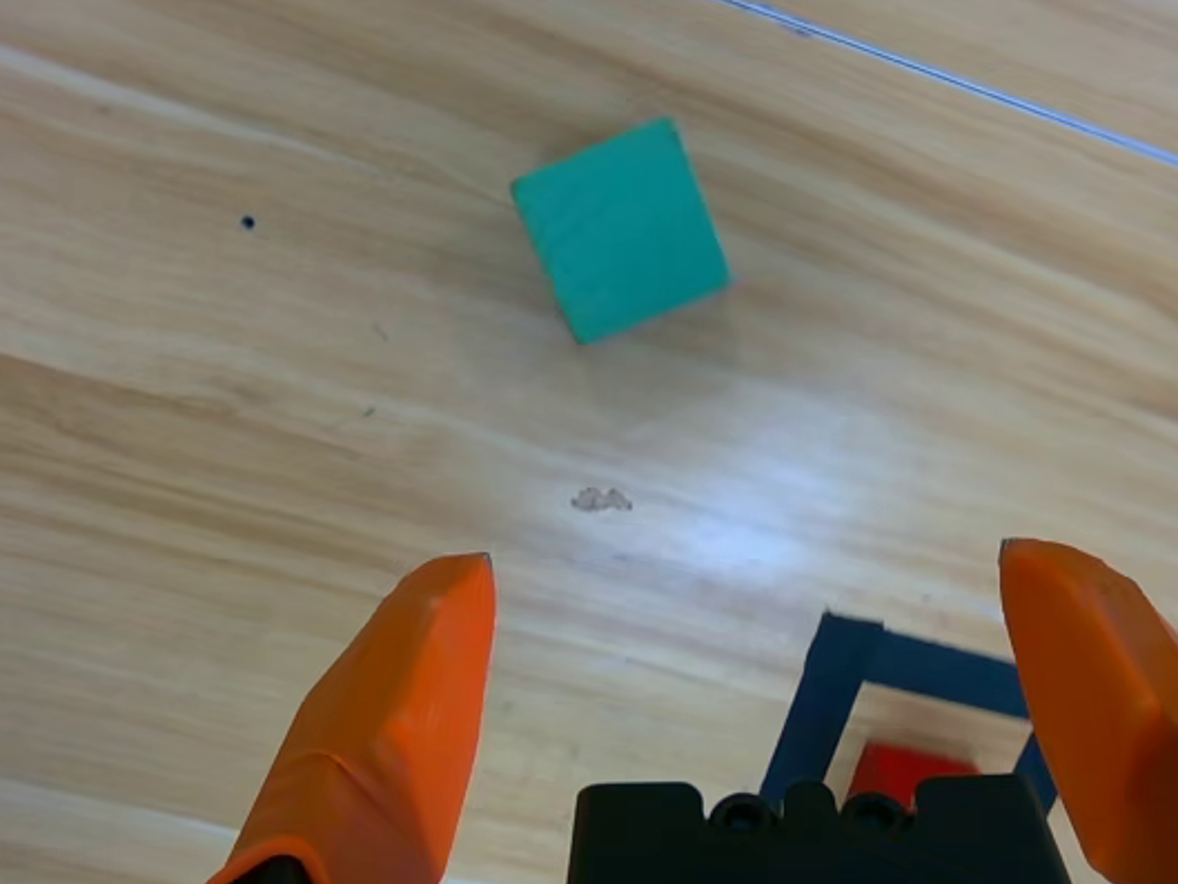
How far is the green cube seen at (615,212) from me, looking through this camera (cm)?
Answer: 19.9 cm
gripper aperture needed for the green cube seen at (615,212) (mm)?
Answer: 39 mm
